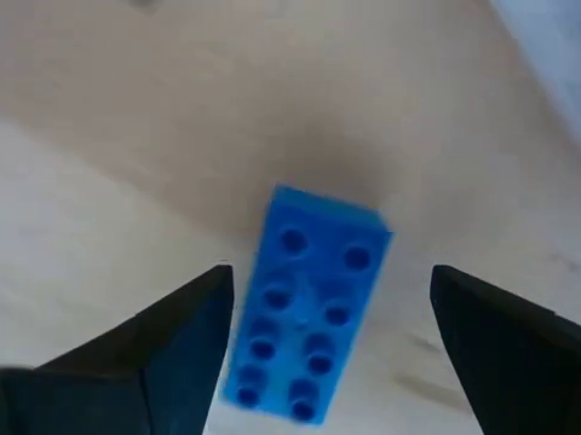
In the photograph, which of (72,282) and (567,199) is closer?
(567,199)

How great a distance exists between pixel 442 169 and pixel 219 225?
67 mm

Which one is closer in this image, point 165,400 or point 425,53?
point 165,400

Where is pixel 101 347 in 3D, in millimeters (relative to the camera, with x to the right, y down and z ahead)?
(-30, 21, 63)

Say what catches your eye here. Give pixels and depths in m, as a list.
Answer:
- blue block [308, 301]: 0.103 m

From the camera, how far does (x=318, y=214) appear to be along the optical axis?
97mm

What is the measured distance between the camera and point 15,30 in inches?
4.31

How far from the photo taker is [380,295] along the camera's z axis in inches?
4.77

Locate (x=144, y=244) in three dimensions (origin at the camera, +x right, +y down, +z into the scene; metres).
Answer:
(-0.045, 0.008, 0.123)

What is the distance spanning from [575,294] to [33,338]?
179mm

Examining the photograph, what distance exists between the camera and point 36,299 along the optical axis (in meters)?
0.13

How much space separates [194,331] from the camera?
74 mm

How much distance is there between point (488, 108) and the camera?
0.10 m

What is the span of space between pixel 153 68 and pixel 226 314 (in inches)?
2.74

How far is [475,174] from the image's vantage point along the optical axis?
10.6 cm

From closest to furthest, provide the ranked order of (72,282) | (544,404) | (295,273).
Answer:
(544,404), (295,273), (72,282)

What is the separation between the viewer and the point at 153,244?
0.401ft
